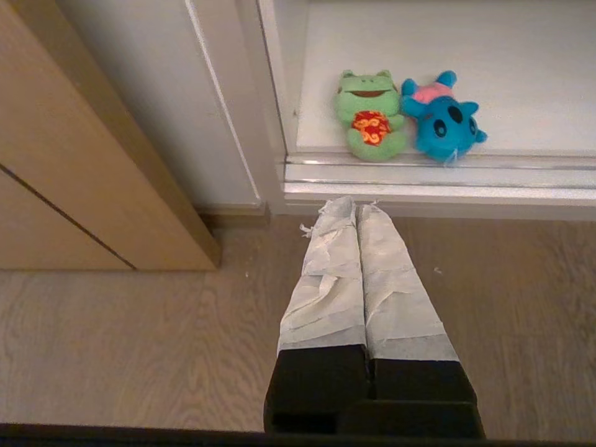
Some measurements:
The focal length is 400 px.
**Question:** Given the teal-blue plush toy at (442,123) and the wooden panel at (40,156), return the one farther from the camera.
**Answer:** teal-blue plush toy

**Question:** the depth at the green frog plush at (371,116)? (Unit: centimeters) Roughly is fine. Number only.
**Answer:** 72

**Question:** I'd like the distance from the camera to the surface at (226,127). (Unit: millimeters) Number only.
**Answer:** 568

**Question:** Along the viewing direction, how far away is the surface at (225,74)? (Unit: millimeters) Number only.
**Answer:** 480

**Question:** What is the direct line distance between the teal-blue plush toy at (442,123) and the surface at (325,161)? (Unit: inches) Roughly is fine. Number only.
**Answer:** 9

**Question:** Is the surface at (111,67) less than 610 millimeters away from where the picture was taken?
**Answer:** Yes

